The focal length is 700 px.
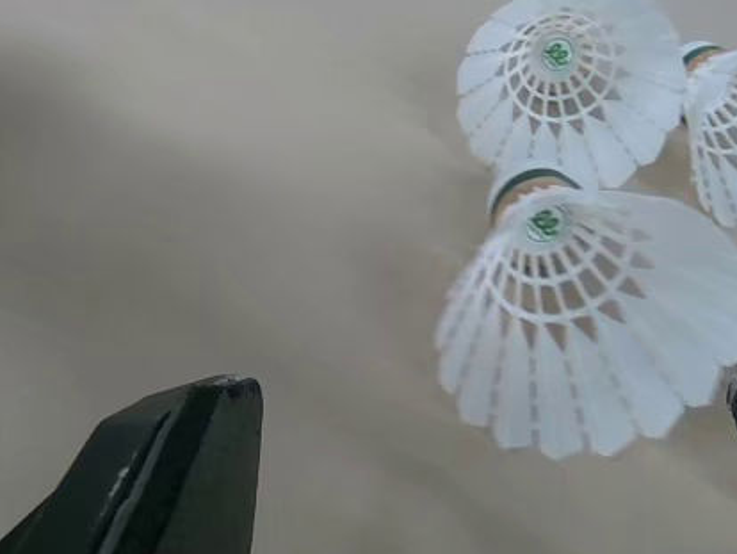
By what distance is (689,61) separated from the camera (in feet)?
0.825

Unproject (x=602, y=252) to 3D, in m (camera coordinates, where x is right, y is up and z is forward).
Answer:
(0.057, 0.006, 0.168)

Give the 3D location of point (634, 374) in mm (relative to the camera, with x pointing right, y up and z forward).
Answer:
(61, -23, 156)

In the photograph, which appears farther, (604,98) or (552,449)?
(604,98)

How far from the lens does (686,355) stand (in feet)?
0.503

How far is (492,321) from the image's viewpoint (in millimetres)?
171

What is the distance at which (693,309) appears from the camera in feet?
0.509

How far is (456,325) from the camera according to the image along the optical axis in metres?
0.175

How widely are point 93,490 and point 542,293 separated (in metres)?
0.126

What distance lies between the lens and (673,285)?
0.520 ft

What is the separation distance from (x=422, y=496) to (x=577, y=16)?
0.163 m

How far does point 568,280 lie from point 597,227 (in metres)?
0.015

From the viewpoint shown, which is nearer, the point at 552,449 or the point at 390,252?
the point at 552,449

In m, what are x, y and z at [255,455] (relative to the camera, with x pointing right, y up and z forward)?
(-0.016, -0.025, 0.098)

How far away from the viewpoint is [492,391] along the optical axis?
164 millimetres

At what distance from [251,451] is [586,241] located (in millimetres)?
107

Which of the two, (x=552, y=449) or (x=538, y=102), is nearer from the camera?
(x=552, y=449)

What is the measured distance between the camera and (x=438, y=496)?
0.492ft

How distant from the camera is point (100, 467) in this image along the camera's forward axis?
0.222ft

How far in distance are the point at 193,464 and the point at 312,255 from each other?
13.4 cm

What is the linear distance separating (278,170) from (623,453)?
13.6cm
